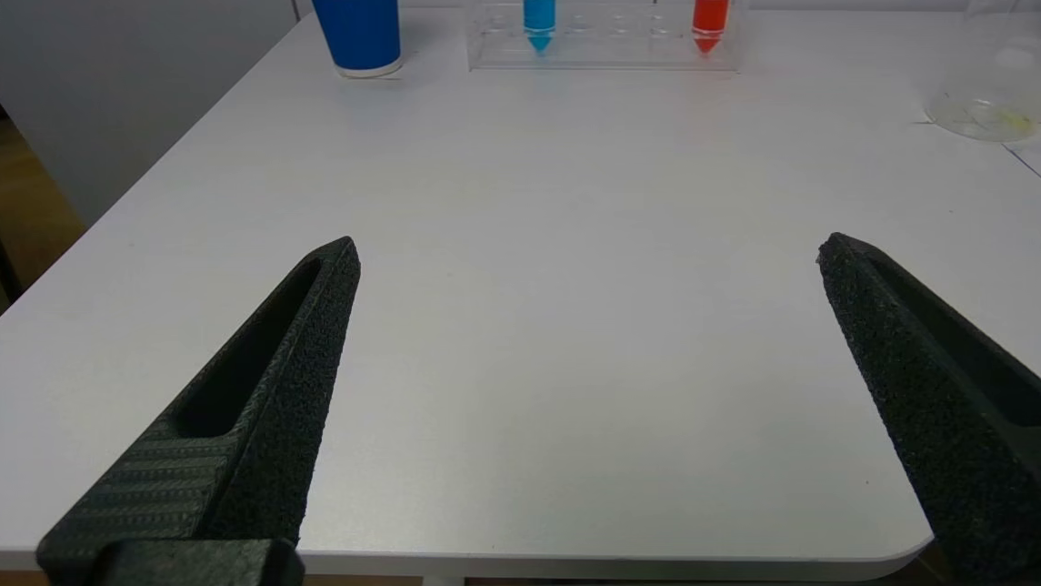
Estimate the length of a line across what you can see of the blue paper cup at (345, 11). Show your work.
True span ≈ 6.4 cm
Opposite edges: (317, 13), (397, 9)
Span in pixels = √((397 − 317)² + (13 − 9)²) = 80 px
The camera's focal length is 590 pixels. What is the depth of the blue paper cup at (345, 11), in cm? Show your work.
Distance from the camera = focal length × true span / span in pixels = 590 × 6.4 / 80 = 47.2 cm
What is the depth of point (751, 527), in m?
0.212
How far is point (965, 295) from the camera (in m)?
0.302
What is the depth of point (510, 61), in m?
0.525
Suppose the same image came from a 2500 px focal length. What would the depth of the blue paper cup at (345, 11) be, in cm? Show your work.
Distance from the camera = focal length × true span / span in pixels = 2500 × 6.4 / 80 = 200.0 cm
